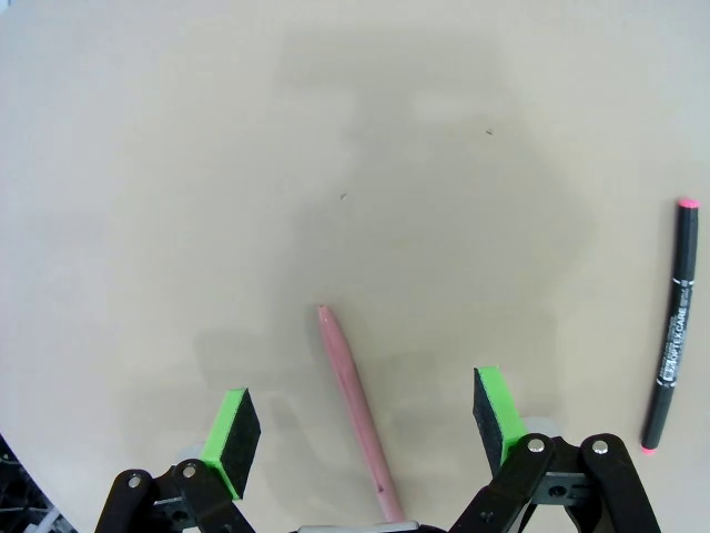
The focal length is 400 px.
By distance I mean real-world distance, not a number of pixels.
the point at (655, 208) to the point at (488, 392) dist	104 mm
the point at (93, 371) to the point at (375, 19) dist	219 mm
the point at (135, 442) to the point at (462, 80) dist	249 mm
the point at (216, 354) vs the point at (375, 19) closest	the point at (375, 19)
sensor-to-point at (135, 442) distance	202 mm
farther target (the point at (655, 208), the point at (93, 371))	the point at (93, 371)
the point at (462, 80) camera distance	126 mm
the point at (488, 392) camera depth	119 mm
